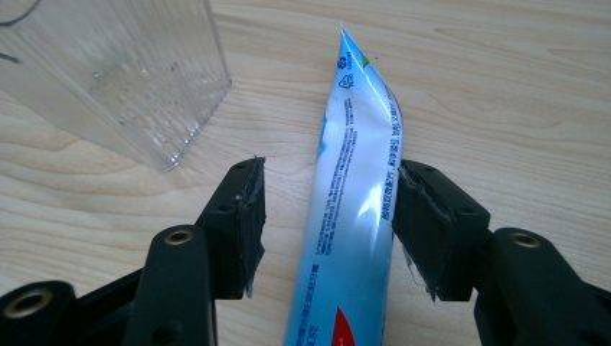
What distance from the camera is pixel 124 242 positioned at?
169mm

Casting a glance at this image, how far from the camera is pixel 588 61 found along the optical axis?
0.672 ft

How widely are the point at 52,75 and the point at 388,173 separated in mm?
129

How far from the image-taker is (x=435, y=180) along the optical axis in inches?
3.41

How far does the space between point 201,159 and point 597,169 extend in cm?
22.4

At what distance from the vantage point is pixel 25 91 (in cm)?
15.1

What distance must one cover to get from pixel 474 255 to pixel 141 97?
14.5cm

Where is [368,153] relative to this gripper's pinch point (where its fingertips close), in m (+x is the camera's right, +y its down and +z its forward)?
(0.017, -0.014, 0.017)

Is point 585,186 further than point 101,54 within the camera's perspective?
Yes

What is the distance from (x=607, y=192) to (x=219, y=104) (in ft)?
0.745

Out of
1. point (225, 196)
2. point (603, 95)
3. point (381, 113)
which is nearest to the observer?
point (225, 196)

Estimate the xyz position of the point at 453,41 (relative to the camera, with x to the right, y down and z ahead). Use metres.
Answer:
(0.105, -0.093, 0.220)

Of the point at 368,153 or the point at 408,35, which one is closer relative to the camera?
the point at 368,153

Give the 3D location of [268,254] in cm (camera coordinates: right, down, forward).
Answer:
(-1.9, 4.2, 16.1)

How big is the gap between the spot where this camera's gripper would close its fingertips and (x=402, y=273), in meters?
0.071

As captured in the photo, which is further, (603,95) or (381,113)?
(603,95)

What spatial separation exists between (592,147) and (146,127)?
242 millimetres

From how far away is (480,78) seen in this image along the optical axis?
203 mm

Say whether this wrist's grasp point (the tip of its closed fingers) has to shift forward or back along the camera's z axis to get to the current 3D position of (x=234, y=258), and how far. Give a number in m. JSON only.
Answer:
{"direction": "back", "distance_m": 0.036}

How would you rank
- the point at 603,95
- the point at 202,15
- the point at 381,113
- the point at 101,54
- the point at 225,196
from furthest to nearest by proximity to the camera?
the point at 603,95, the point at 202,15, the point at 381,113, the point at 101,54, the point at 225,196

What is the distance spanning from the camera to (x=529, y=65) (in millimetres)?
206

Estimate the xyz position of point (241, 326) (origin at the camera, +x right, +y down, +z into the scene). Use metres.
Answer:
(-0.030, 0.073, 0.147)

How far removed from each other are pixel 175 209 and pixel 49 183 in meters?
0.084

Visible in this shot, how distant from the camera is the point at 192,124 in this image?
0.188 metres

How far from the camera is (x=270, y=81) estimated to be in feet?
0.702

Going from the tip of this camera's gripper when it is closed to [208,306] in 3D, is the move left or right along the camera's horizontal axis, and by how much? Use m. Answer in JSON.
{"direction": "left", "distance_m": 0.025}

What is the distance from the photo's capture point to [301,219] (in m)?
0.168
